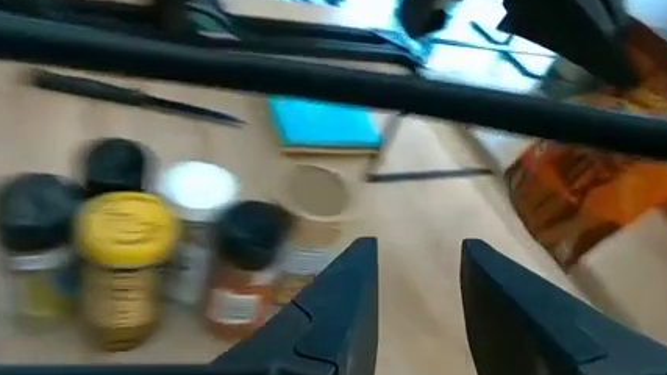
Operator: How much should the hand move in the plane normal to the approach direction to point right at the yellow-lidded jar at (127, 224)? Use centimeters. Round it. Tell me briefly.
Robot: Go 15 cm to the left and 7 cm down.
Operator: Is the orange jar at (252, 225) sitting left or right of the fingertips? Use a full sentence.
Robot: To grasp the orange jar at (252, 225), the jaws have to slide left.
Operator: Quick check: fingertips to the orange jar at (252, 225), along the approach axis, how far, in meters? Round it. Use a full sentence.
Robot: Along where the gripper points, the separation between its tips and the orange jar at (252, 225) is 0.19 m.
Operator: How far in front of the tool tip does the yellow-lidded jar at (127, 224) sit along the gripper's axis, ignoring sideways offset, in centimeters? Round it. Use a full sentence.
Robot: The forward offset of the yellow-lidded jar at (127, 224) from the gripper's fingertips along the gripper's pointing direction is 16 cm.
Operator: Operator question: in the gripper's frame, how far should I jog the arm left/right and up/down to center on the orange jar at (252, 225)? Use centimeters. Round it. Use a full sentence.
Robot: It's 9 cm to the left and 9 cm down in the gripper's frame.
